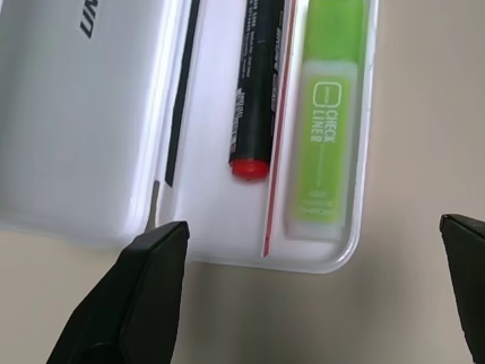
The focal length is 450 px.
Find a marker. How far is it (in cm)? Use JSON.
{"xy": [254, 113], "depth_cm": 19.1}
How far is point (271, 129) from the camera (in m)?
0.194
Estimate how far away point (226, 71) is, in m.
0.206
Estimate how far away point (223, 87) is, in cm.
20.5
